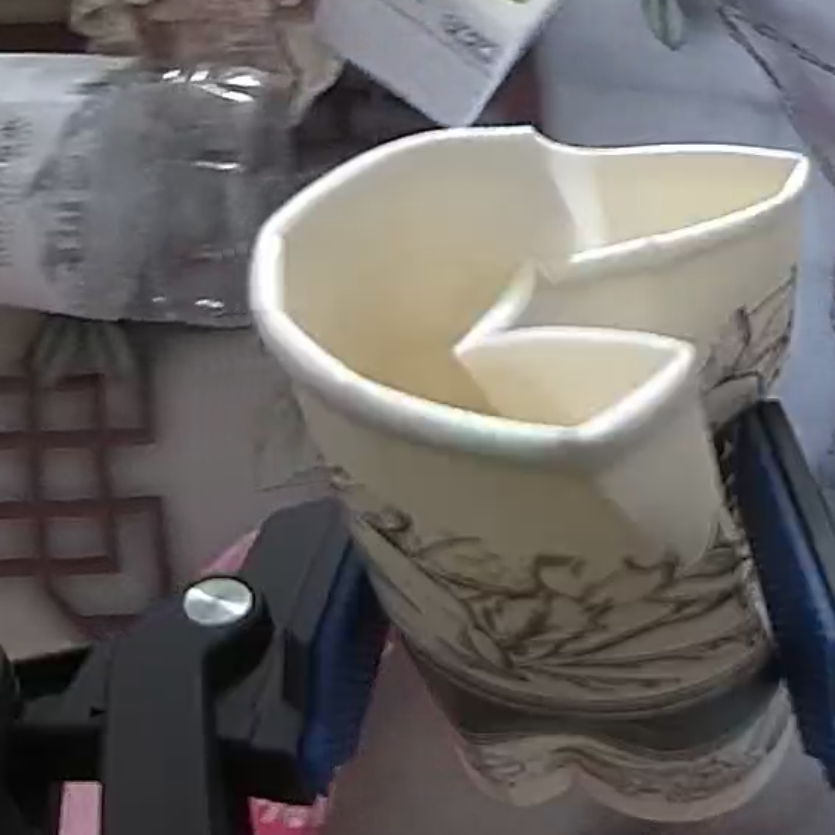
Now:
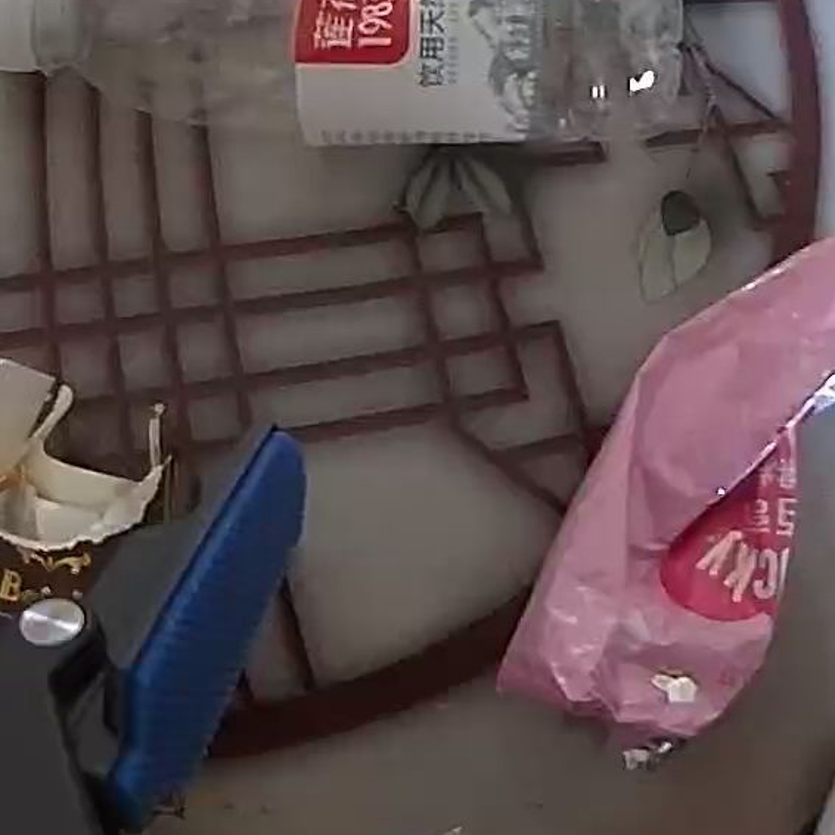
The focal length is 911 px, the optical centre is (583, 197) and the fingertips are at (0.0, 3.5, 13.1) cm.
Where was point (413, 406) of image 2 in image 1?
[14, 559]
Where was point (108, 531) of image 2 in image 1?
out of view
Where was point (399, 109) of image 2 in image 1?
out of view
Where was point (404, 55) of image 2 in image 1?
out of view
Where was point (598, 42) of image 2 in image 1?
[159, 230]
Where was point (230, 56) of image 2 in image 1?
out of view
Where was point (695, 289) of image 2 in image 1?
[316, 480]
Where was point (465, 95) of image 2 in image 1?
[23, 278]
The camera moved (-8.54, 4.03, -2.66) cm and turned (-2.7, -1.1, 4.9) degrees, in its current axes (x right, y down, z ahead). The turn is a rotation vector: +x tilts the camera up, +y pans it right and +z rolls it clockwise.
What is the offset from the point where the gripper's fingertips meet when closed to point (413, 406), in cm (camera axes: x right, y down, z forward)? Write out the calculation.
In image 1: (14, 559)
Lens distortion: too large to triangulate
Estimated depth ~ 20.5 cm
Right of the camera ~ -4.0 cm
Down from the camera ~ 4.9 cm
Offset = (right, down, depth) - fingertips = (-4.0, 4.9, 20.5) - (0.0, 3.5, 13.1) = (-4.0, 1.4, 7.4) cm
Between the fingers? no
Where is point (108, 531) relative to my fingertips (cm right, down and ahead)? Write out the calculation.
In image 1: out of view, so can't triangulate
Estimated depth ~ 14.3 cm
Right of the camera ~ -8.8 cm
Down from the camera ~ 6.2 cm
Offset = (right, down, depth) - fingertips = (-8.8, 6.2, 14.3) - (0.0, 3.5, 13.1) = (-8.8, 2.7, 1.2) cm
Between the fingers? no
